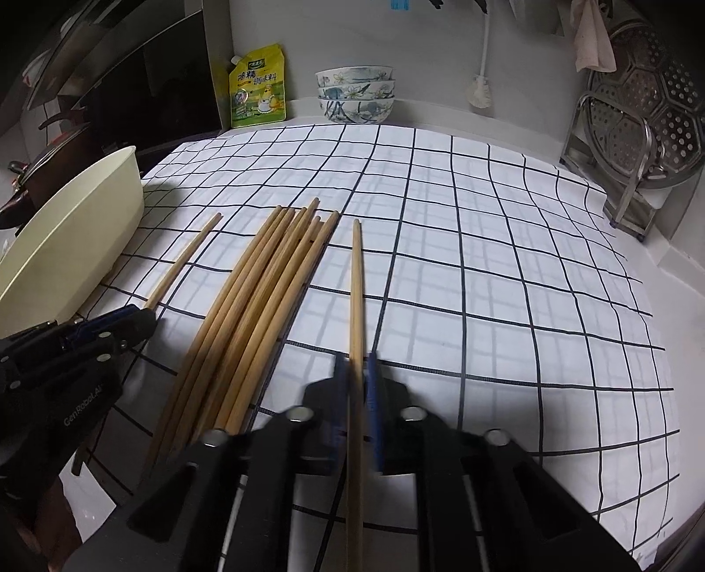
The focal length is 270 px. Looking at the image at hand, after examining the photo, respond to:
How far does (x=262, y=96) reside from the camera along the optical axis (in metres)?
0.390

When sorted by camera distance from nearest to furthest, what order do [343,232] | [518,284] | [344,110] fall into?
[518,284] < [343,232] < [344,110]

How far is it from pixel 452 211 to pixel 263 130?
310mm

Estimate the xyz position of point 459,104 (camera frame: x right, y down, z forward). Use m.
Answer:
(0.185, -0.344, 0.355)

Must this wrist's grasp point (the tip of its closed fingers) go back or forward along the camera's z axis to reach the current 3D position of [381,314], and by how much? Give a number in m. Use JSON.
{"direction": "forward", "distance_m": 0.019}

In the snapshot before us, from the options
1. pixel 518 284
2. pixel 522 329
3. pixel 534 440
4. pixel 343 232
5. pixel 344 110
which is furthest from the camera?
pixel 344 110

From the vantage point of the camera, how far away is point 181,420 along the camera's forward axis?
104 millimetres

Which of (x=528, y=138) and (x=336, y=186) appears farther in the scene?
(x=528, y=138)

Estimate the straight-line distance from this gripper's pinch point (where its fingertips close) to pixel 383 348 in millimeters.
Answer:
19

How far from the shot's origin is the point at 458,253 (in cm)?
17.9

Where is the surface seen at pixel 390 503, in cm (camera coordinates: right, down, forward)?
(1.5, 8.4, 8.8)

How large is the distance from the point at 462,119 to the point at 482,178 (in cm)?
22.1

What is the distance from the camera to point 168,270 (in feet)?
0.571

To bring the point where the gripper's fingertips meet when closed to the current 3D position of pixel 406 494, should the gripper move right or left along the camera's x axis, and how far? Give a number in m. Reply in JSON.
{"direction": "right", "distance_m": 0.021}

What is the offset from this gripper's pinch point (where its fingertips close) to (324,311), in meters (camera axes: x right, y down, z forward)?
(-0.017, -0.030, 0.021)

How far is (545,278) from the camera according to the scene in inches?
6.45

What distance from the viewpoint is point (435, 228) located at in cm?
19.6

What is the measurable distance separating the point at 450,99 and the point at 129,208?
0.495 metres

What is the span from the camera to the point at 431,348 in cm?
13.4

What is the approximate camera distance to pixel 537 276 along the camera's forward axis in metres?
0.165

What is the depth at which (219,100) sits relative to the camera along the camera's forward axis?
14.68 inches

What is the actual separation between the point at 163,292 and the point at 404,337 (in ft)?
0.546

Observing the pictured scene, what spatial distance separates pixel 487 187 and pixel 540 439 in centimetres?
24.5

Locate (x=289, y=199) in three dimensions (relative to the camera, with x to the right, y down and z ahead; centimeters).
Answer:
(-5.7, -8.9, 22.4)

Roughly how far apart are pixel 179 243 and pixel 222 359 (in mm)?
133

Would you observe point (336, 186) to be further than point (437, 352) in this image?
Yes

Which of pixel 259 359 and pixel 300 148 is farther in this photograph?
pixel 300 148
